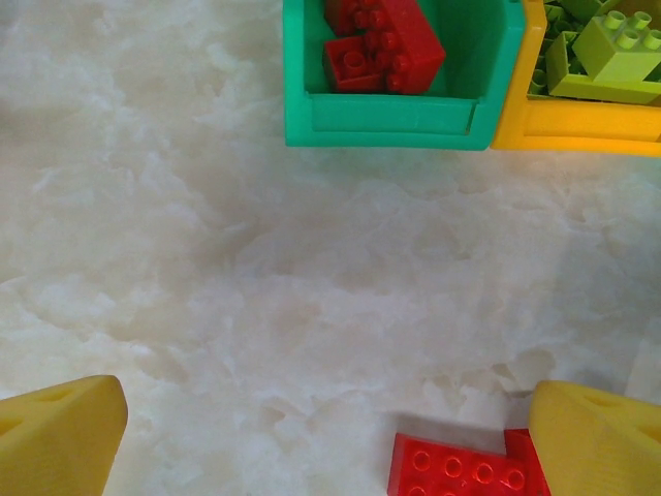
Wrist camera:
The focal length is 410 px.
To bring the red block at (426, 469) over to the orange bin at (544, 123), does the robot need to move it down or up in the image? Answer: Up
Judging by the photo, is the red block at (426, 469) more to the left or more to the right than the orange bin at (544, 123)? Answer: Left
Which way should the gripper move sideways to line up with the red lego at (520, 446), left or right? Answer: Right
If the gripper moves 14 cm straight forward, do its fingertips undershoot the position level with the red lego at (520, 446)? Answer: No
